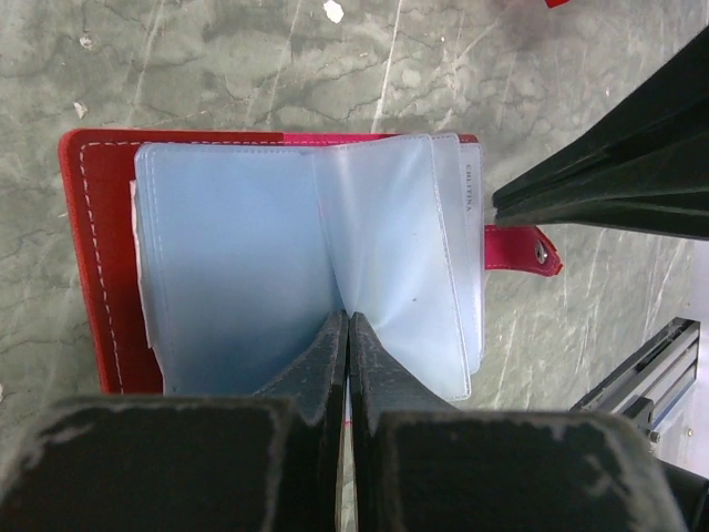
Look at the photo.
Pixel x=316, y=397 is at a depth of 7.8 cm.
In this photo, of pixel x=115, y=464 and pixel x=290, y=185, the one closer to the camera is pixel x=115, y=464.
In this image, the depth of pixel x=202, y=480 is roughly 3.0 cm.
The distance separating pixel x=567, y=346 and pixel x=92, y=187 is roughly 28.4 cm.
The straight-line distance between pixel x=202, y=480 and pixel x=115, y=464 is 0.7 cm.
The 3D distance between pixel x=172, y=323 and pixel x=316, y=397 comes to 4.8 cm.
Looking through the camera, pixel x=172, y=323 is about 10.6 cm away.
